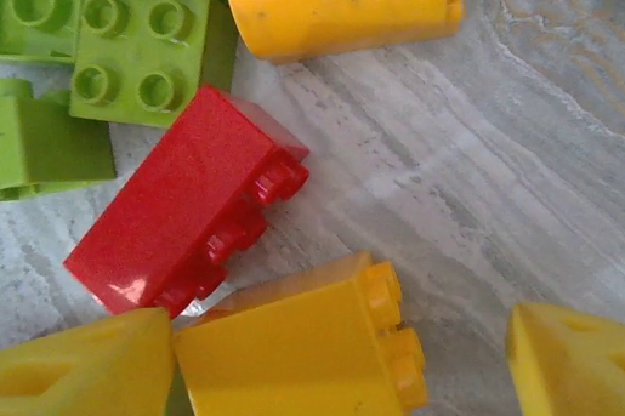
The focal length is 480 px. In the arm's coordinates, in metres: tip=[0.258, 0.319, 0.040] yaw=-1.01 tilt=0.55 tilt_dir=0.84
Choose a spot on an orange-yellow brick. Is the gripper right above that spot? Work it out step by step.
Orange-yellow brick: at (291, 343)
Spot straight below the gripper: (340, 327)
Error right in the image ≈ -0.008 m
Error up in the image ≈ -0.002 m
Image right, in the arm's axes = (cos(yaw), sin(yaw)) = (cos(-1.01), sin(-1.01)) = (0.532, -0.847)
Image up, in the arm's axes = (-sin(yaw), cos(yaw)) = (0.847, 0.532)
Move = error right × image right + error up × image up = -0.008 × (0.532, -0.847) + (-0.002) × (0.847, 0.532) = (-0.006, 0.006) m
Goal = tip + move = (0.258, 0.319) + (-0.006, 0.006) = (0.252, 0.325) m
Distance to move = √((-0.006)² + 0.006²) = 0.008 m
Lined up (within 0.02 m)? 0.008 < 0.02, so yes
